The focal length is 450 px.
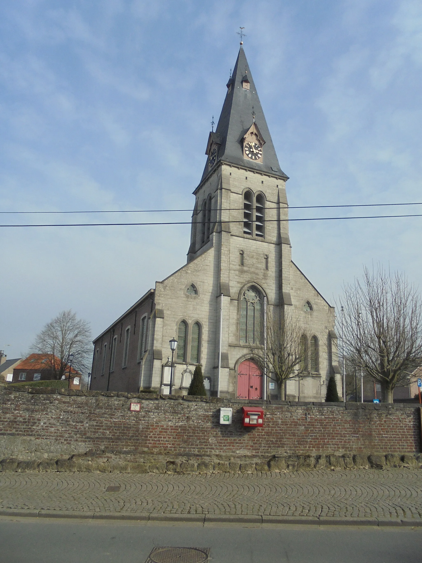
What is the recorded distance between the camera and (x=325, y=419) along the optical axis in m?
12.7

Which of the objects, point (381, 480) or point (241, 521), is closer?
point (241, 521)

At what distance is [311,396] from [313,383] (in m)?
0.83

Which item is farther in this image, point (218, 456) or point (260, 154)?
point (260, 154)

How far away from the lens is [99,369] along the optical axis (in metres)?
44.5

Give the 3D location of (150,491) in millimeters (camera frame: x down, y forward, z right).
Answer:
(4424, 9367, -1280)

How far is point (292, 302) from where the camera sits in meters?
30.4

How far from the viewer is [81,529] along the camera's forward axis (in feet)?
23.6

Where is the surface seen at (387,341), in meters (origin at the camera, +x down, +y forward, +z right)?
(2.39, 17.80, 7.06)

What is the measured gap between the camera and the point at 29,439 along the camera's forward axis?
37.4 ft

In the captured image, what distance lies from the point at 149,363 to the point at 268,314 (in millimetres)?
8321

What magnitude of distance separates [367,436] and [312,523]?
5.80m

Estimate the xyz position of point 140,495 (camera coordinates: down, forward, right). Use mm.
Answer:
(4362, 9094, -1445)

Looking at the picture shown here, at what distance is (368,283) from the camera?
756 inches

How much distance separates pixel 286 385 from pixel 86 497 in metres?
20.8

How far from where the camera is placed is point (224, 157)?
32812 mm

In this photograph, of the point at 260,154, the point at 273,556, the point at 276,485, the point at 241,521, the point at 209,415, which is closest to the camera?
the point at 273,556

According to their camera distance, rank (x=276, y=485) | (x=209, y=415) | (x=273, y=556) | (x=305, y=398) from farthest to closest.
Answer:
(x=305, y=398), (x=209, y=415), (x=276, y=485), (x=273, y=556)

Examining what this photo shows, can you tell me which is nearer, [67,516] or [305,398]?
[67,516]

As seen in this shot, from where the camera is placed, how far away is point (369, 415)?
42.5 ft

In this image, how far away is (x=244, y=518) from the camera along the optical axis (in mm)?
7727

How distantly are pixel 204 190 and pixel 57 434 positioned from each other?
26.5 m

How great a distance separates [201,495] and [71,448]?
4.10 m
